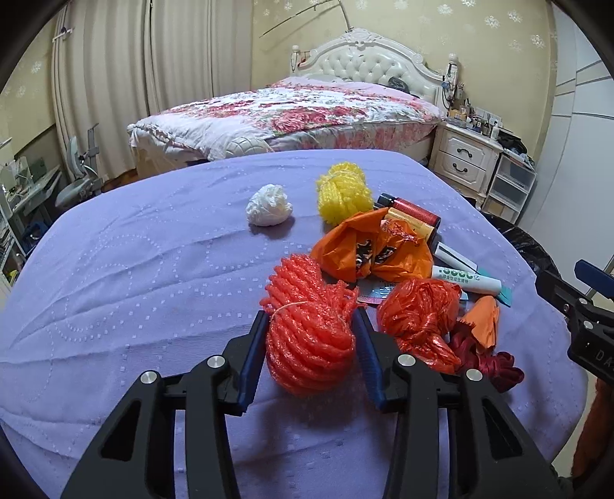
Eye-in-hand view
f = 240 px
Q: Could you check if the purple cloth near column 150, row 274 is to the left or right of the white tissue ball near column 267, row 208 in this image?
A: Left.
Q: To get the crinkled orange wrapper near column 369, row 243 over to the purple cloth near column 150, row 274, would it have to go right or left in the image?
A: Left.
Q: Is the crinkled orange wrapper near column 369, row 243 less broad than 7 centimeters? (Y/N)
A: Y.
